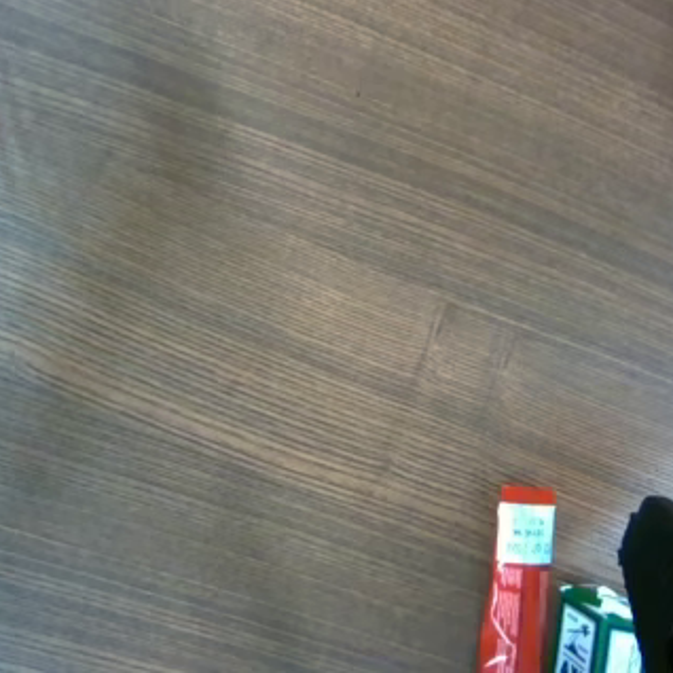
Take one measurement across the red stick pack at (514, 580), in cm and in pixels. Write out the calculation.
True size ≈ 2.6 cm
Opposite edges: (492, 578), (549, 584)
Size in the image = √((549 - 492)² + (584 - 578)²) = 57 px
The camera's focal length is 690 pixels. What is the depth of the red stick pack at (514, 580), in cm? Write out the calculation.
Distance from the camera = focal length · true size / size in the image = 690 · 2.6 / 57 = 31.5 cm
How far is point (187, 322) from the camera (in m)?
0.296
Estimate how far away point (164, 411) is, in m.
0.290
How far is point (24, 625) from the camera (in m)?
0.269
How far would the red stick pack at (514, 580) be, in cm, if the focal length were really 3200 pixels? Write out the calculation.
Distance from the camera = focal length · true size / size in the image = 3200 · 2.6 / 57 = 146.0 cm
